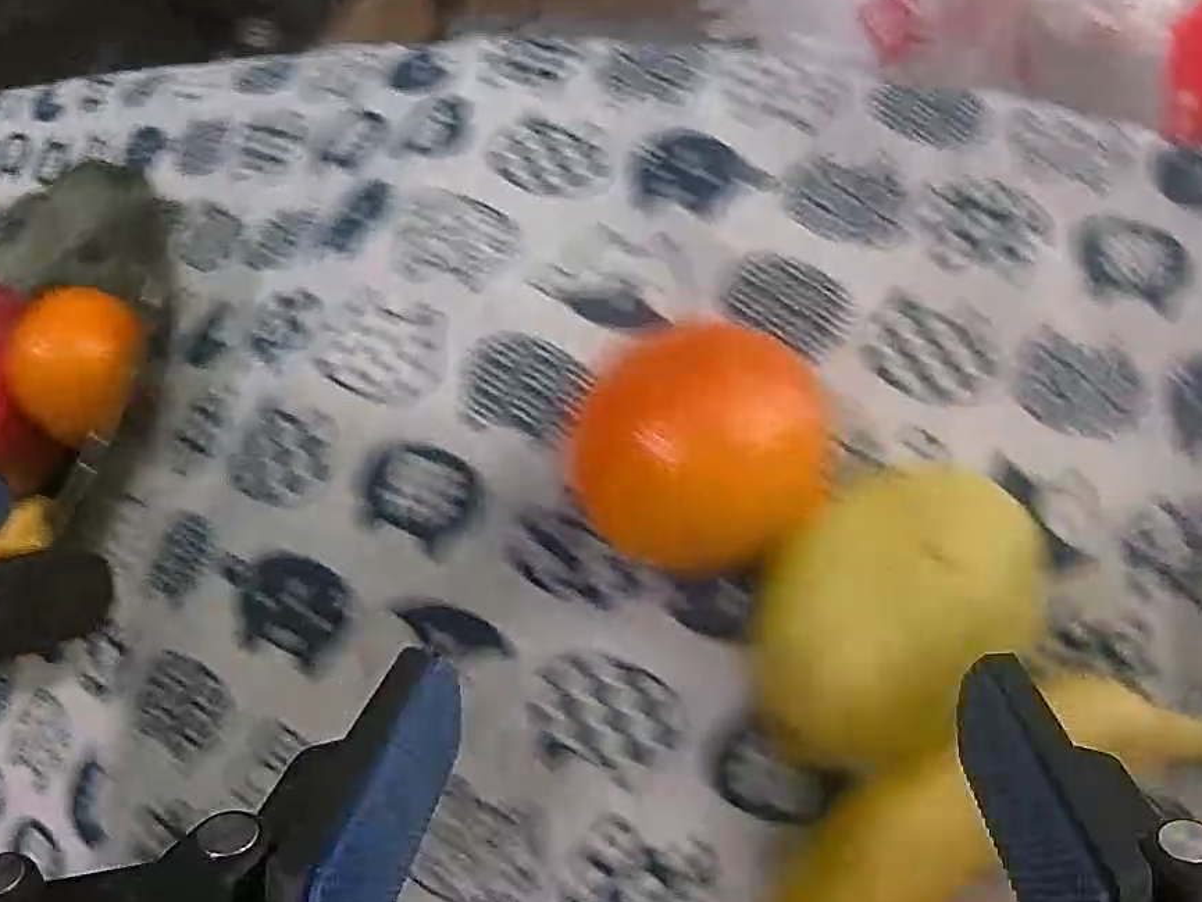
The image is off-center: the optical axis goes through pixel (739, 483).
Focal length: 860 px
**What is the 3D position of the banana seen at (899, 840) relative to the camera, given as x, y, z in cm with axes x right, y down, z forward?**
(4.5, 9.0, 18.1)

